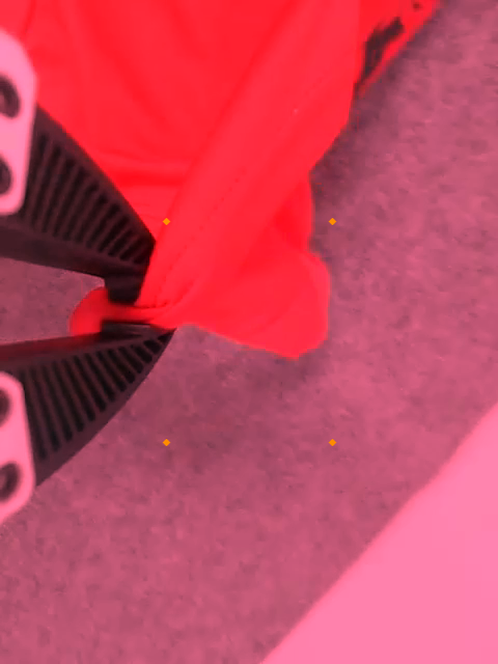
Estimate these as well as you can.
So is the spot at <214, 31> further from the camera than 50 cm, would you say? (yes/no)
No

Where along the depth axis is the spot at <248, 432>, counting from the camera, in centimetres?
31.4 cm

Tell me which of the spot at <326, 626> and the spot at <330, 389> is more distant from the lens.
The spot at <326, 626>

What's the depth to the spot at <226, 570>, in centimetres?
35.3 cm

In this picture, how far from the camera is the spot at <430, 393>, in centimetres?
30.8 cm

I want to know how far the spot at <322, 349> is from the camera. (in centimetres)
29.4 cm

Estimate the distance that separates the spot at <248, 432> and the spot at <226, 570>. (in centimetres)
11.9 cm

